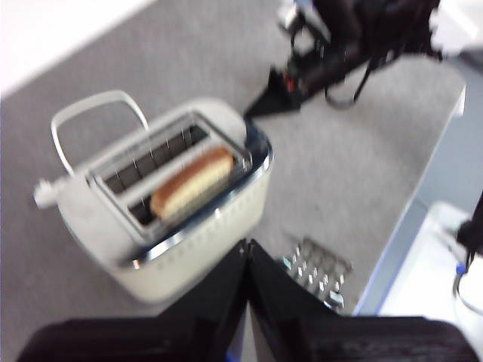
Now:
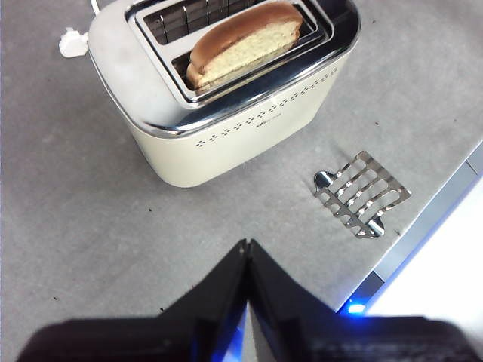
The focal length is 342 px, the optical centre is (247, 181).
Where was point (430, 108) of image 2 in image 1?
[358, 186]
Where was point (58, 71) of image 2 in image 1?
[34, 218]
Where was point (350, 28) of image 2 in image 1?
[265, 152]
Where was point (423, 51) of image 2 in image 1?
[341, 140]
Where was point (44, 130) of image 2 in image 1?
[26, 274]
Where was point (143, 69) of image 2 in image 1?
[104, 218]
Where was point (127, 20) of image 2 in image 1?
[88, 184]
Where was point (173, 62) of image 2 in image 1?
[128, 207]
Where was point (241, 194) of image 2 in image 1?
hidden
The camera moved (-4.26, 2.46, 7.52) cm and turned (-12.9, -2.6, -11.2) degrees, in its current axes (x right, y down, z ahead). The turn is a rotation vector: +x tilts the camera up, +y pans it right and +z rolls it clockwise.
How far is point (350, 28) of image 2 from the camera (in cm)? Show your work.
Match in image 1: (265, 152)
Lens distortion: small
Corrected for the turn = (265, 152) rotated by (12.9, 2.6, 11.2) degrees = (295, 78)
Shift in x = 295 − 350 = -55 px
Pixels from centre = 295 − 247 = 48 px
Depth = (focal length × move right − pixels from centre × move ahead) / shift = (342 × (-4.26) − 48 × 7.52) / (-55) = (-1456.92 − 360.96) / (-55) = -1817.88 / (-55) = 33.1 cm
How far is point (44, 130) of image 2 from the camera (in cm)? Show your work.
Match in image 1: (26, 274)
Lens distortion: small
Corrected for the turn = (26, 274) rotated by (12.9, 2.6, 11.2) degrees = (46, 153)
Shift in y = 153 − 130 = 23 px
Pixels from centre = 153 − 181 = -28 px
Depth = (focal length × move down − pixels from centre × move ahead) / shift = (342 × 2.46 − (-28) × 7.52) / 23 = (841.32 − (-210.56)) / 23 = 1051.88 / 23 = 45.7 cm
